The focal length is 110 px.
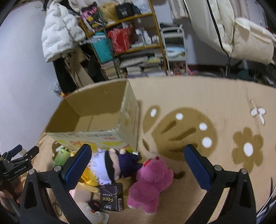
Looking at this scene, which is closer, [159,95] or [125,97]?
[125,97]

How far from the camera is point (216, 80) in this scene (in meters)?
0.346

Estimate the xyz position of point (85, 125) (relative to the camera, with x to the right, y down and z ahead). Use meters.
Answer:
(-0.187, 0.048, 0.353)

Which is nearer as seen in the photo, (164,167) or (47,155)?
(164,167)

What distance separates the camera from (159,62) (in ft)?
3.240

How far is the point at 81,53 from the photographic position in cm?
96.1

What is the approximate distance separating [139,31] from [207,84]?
2.853ft

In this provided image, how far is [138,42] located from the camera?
3.070 feet

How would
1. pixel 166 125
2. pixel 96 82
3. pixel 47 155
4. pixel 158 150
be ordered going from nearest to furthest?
pixel 158 150 → pixel 166 125 → pixel 47 155 → pixel 96 82

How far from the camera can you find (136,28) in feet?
2.973

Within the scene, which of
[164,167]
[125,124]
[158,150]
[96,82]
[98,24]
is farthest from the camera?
[96,82]

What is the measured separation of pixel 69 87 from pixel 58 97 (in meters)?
0.268

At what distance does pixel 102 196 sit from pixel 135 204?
0.244 feet

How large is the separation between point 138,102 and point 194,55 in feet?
3.706

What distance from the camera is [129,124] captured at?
224 millimetres

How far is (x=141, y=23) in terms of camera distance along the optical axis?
35.60 inches

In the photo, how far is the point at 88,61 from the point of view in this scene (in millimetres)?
1090

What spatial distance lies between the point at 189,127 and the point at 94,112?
307 millimetres

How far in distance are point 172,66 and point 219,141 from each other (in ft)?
3.392

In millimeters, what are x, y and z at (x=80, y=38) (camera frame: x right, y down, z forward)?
(-556, -712, 769)

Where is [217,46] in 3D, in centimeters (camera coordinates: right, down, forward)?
(46.2, -38.5, 41.7)

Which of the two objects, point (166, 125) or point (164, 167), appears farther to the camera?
point (166, 125)

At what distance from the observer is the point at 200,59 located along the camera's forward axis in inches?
40.68
